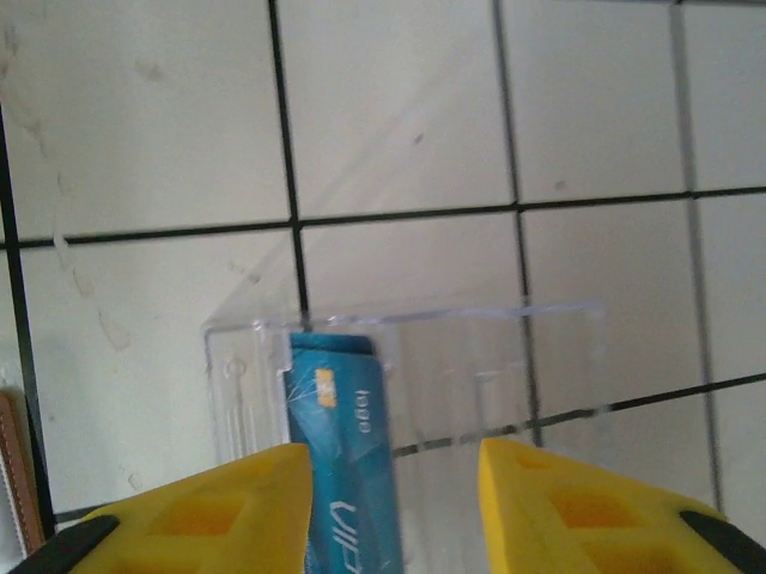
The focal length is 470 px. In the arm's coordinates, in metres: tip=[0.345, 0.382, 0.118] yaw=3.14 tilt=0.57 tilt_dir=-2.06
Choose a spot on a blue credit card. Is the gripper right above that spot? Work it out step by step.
Blue credit card: at (333, 383)
Spot straight below the gripper: (354, 425)
Error right in the picture ≈ -0.004 m
Error up in the picture ≈ 0.010 m
Picture right, in the arm's axes = (cos(yaw), sin(yaw)) = (cos(3.14), sin(3.14)) = (-1.000, 0.002)
Picture up, in the arm's axes = (-sin(yaw), cos(yaw)) = (-0.002, -1.000)
Move = error right × picture right + error up × picture up = -0.004 × (-1.000, 0.002) + 0.010 × (-0.002, -1.000) = (0.004, -0.010) m
Goal = tip + move = (0.345, 0.382) + (0.004, -0.010) = (0.349, 0.372) m
Length of the move = √(0.004² + (-0.010)²) = 0.011 m
Lined up (within 0.02 m)? 0.011 < 0.02, so yes
